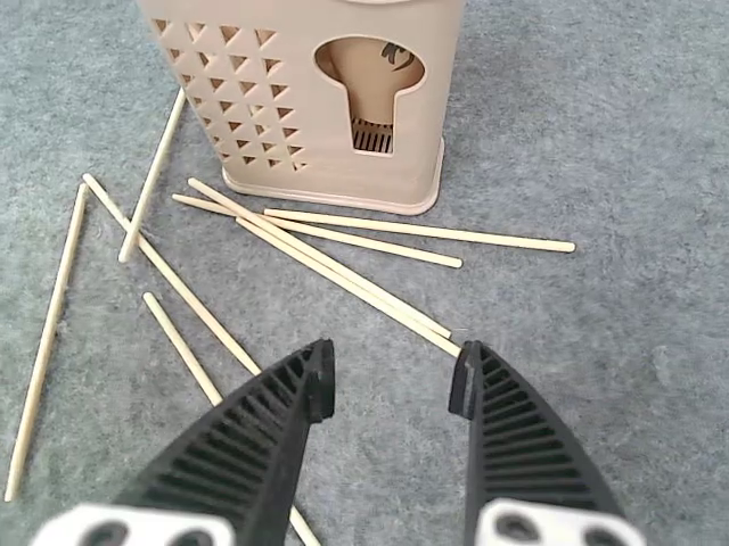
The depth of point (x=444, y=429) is 27.4 centimetres.
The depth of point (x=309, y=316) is 30.3 centimetres.
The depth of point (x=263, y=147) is 29.6 centimetres.
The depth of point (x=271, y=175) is 32.2 centimetres.
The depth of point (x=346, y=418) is 27.8 centimetres.
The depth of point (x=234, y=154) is 30.7 centimetres.
